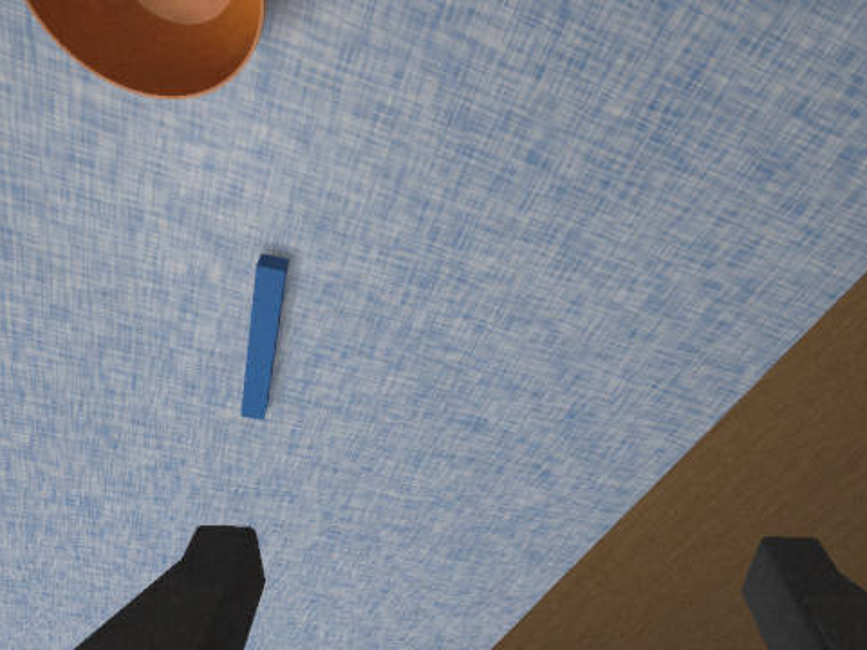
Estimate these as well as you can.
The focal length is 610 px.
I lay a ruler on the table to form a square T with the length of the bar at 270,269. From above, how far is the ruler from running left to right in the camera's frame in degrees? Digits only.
15
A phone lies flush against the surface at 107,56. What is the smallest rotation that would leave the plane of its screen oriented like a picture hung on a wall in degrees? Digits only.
13
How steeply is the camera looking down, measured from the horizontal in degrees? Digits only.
50
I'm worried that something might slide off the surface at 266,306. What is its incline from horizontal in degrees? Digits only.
0
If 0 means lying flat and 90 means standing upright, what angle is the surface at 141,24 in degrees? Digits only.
48
